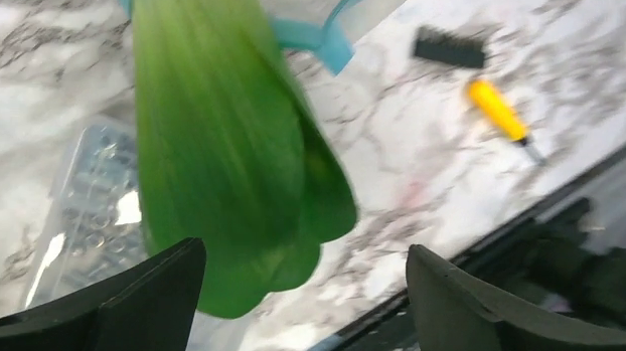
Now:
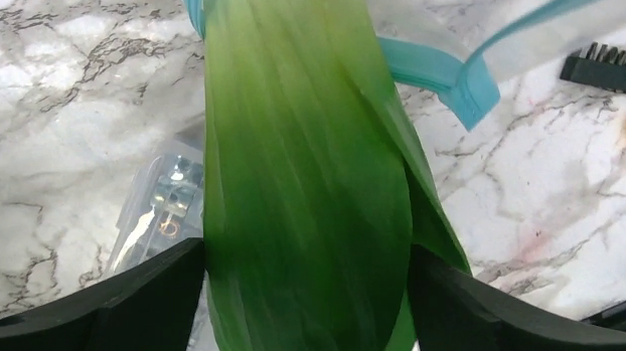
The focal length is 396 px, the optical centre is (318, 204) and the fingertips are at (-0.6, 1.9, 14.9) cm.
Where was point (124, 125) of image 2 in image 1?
[43, 107]
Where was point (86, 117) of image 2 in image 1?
[2, 101]
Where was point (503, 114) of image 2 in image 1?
[373, 87]
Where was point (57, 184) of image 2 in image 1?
out of view
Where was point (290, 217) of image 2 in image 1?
[213, 141]
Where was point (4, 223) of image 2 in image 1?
out of view
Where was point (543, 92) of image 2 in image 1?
[401, 68]
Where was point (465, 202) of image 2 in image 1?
[354, 161]
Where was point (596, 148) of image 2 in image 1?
[446, 111]
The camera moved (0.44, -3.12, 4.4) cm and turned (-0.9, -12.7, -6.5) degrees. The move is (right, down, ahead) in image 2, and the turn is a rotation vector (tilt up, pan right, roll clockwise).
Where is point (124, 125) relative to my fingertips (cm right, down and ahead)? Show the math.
In image 1: (43, 107)
Lens distortion: small
With the camera's turn undone = (43, 107) rotated by (0.9, 12.7, 6.5) degrees = (168, 89)
Parallax in x = 168 − 124 = 44 px
Pixels from centre = 168 − 318 = -150 px
Depth = (focal length × move right − pixels from centre × move ahead) ÷ parallax = (396 × 0.44 − (-150) × 4.4) ÷ 44 = (174.24 − (-660)) ÷ 44 = 834.24 ÷ 44 = 19.0 cm
Right of the camera = (x − centre x) × depth ÷ focal length = (124 − 318) × 19.0 ÷ 396 = -9.3 cm
Down from the camera = (y − centre y) × depth ÷ focal length = (125 − 204) × 19.0 ÷ 396 = -3.8 cm
Offset = (right, down, depth) − fingertips = (-9.3, -3.8, 19.0) − (-0.6, 1.9, 14.9) = (-8.7, -5.7, 4.1) cm
If I closed now, would that point be between the fingertips? no
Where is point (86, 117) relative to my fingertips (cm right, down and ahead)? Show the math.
In image 1: (2, 101)
Lens distortion: small
With the camera's turn undone = (2, 101) rotated by (0.9, 12.7, 6.5) degrees = (136, 82)
Parallax in x = 136 − 86 = 50 px
Pixels from centre = 136 − 318 = -182 px
Depth = (focal length × move right − pixels from centre × move ahead) ÷ parallax = (396 × 0.44 − (-182) × 4.4) ÷ 50 = (174.24 − (-800.8)) ÷ 50 = 975.04 ÷ 50 = 19.5 cm
Right of the camera ≈ -11.6 cm
Down from the camera ≈ -4.4 cm
Offset = (right, down, depth) − fingertips = (-11.6, -4.4, 19.5) − (-0.6, 1.9, 14.9) = (-11.0, -6.3, 4.6) cm
If I closed now, would that point be between the fingertips? no
